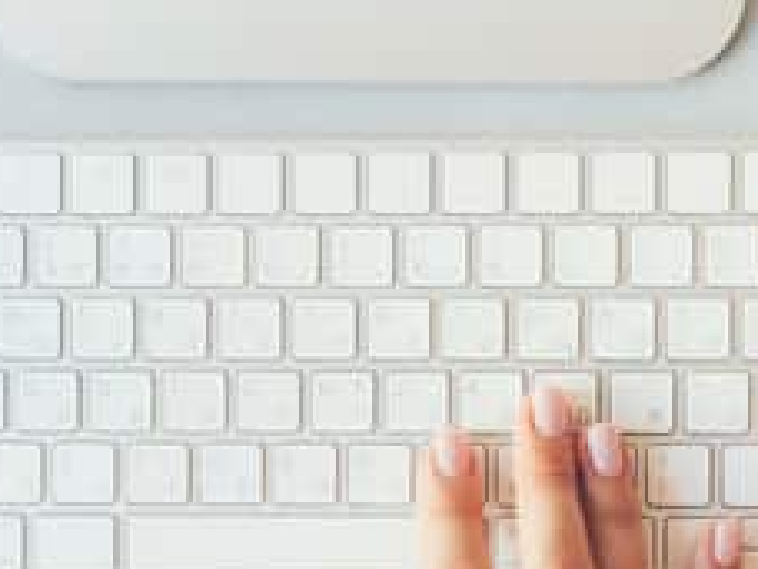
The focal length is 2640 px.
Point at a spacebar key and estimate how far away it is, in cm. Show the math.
Location: (270, 547)
Opposite edges: (127, 547), (413, 547)
Apparent size = 413 − 127 = 286 px
Real size ≈ 7.4 cm
Depth = focal length × real size ÷ apparent size = 2640 × 7.4 ÷ 286 = 68.3 cm
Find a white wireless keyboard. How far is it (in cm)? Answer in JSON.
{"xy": [337, 351], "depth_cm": 68.1}
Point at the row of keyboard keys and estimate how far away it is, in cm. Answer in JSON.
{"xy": [367, 181], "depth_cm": 68.0}
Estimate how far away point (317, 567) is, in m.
0.684
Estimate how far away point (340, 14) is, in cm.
68.1
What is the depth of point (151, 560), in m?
0.686
